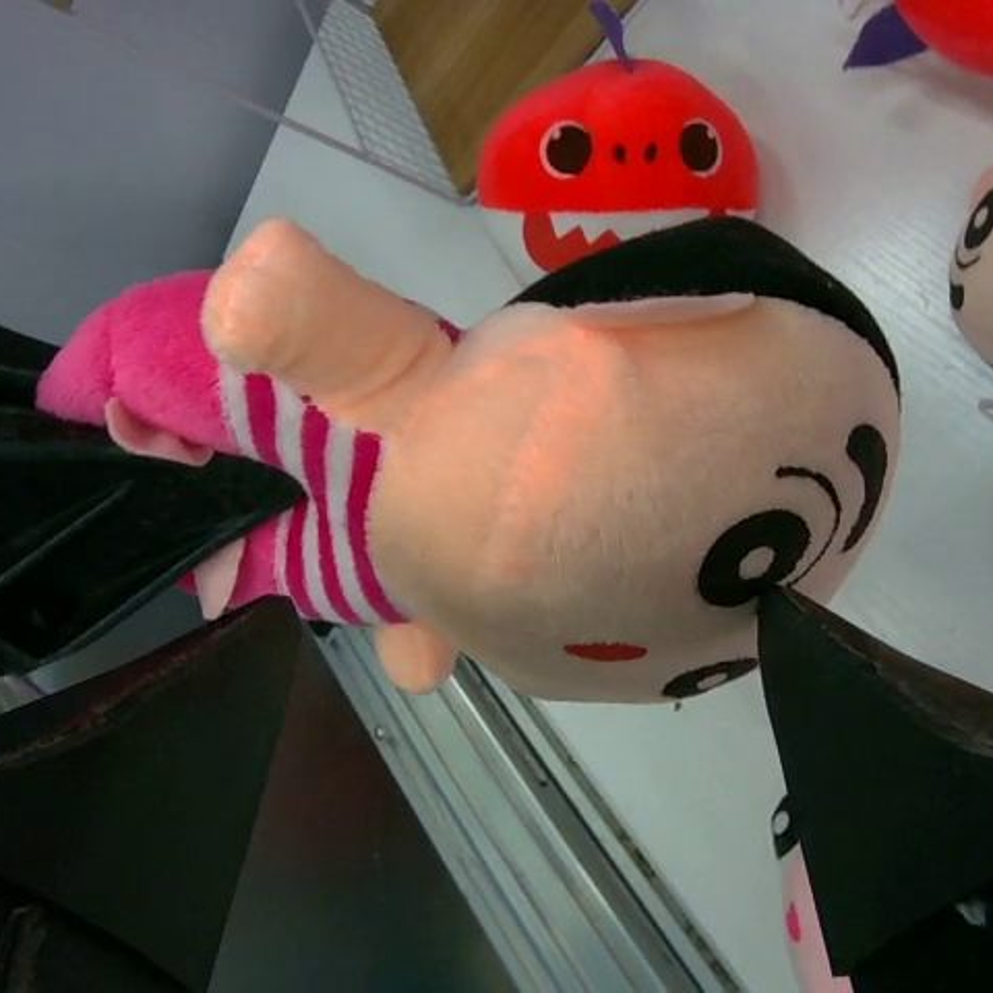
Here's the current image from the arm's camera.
Prompt: Would choosing the round red plush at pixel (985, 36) be an error if the request was for whichever of the round red plush and the pink striped animal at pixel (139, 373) is further left in the image?
A. yes
B. no
Response: A.

Prompt: Suppose the picture is rotated 270 degrees counterclockwise. Is the round red plush then in the bottom or top half?
A. bottom
B. top
Response: A.

